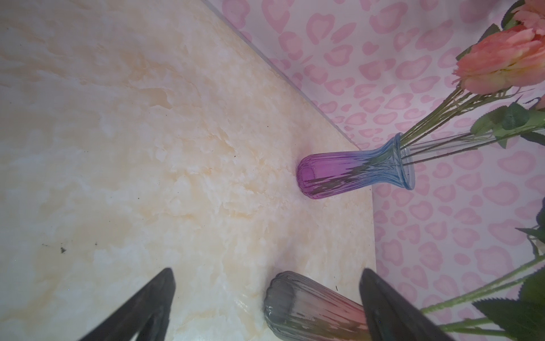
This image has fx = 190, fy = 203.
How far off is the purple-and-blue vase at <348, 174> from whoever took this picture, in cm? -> 40.7 cm
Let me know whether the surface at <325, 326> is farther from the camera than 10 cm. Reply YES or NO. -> YES
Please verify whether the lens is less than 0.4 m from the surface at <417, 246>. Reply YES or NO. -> NO
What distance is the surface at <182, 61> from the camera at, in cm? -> 31.7 cm
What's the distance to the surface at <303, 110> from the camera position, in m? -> 0.549 m
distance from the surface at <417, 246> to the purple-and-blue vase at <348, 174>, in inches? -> 21.8 in
